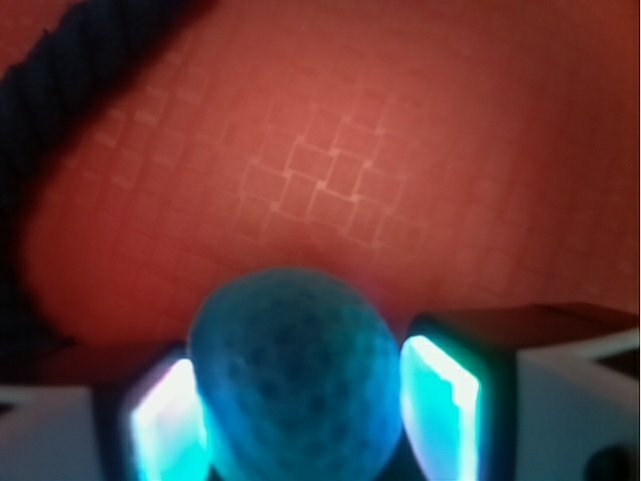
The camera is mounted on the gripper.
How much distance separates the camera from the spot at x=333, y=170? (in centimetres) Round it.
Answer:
That's 8 cm.
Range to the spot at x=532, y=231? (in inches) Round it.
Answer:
Somewhere near 3 in.
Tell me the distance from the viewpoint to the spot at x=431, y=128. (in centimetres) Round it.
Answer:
It's roughly 8 cm from the lens.
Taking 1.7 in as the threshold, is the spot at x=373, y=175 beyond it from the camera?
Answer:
yes
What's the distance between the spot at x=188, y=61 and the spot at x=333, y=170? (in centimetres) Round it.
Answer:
Around 4 cm, point to point.
